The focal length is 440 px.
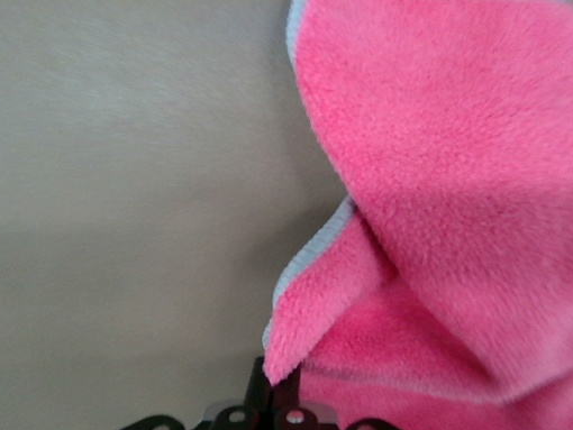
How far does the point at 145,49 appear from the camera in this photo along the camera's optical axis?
0.547 feet

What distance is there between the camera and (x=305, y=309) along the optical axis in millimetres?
142

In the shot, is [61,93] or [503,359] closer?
[503,359]

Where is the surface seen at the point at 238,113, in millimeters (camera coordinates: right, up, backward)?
(-18, 39, -168)

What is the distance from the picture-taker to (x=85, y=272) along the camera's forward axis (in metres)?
0.183

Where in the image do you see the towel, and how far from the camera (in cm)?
(474, 212), 14.3 cm

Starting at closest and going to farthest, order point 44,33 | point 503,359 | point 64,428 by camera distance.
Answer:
point 503,359
point 44,33
point 64,428

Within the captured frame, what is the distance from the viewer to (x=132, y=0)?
0.164 meters

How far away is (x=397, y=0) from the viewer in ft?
0.505

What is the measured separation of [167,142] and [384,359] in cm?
11.6

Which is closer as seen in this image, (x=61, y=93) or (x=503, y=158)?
(x=503, y=158)

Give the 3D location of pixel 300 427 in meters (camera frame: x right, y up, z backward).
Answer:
(0.004, -0.055, -0.111)

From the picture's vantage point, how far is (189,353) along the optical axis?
0.610ft

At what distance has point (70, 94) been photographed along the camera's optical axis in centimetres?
17.1

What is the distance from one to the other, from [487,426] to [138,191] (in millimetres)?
162

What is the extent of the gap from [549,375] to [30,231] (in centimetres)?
20.7

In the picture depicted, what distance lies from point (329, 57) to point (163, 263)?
10.3 centimetres

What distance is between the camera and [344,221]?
155mm
